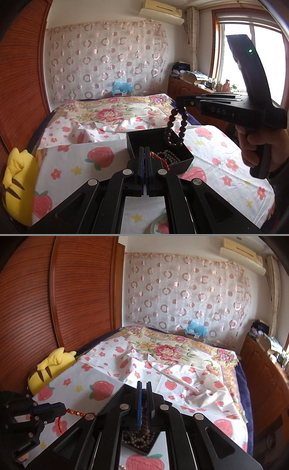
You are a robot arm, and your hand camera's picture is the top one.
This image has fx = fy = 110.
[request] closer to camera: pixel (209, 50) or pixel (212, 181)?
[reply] pixel (212, 181)
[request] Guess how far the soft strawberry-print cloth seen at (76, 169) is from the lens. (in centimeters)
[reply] 22.6
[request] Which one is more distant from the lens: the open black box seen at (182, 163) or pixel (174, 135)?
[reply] pixel (174, 135)
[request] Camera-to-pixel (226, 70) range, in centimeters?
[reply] 141.4
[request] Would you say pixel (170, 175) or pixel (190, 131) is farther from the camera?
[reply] pixel (190, 131)
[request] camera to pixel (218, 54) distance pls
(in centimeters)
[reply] 137.9
